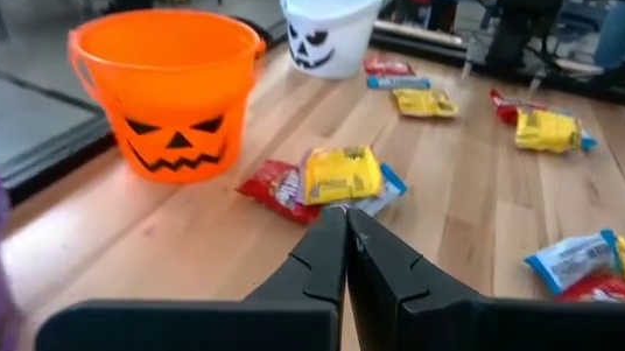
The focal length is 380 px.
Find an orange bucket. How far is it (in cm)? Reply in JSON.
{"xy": [167, 76], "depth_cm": 26.5}
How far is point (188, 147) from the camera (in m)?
0.316
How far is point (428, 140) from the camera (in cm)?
44.2
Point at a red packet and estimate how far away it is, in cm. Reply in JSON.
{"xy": [271, 187], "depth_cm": 32.9}
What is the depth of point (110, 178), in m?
0.336
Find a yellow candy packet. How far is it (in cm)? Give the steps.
Location: (341, 170)
Endpoints: (303, 177), (380, 171)
Span in pixels = sqrt((380 - 303)^2 + (177 - 171)^2) = 77 px
True span: about 7.0 cm
Distance from the camera = focal length * true span / span in pixels = 380 * 7.0 / 77 = 34.5 cm
